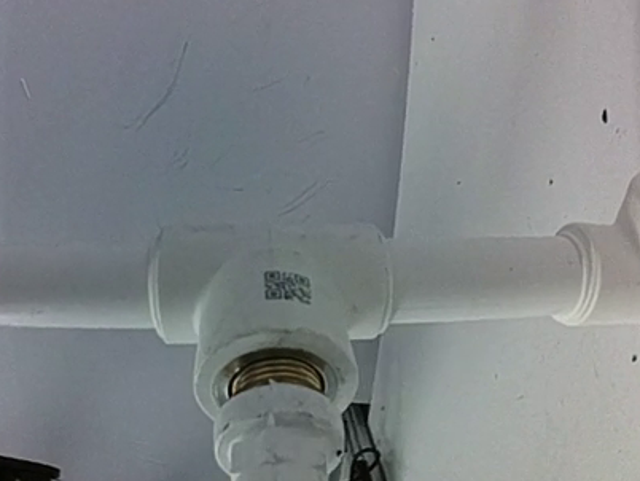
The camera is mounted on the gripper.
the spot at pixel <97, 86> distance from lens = 23.0 inches
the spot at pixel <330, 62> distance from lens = 23.4 inches
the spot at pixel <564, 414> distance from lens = 9.3 inches
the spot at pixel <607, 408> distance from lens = 8.0 inches
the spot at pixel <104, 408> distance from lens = 26.4 inches
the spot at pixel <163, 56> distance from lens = 22.9 inches
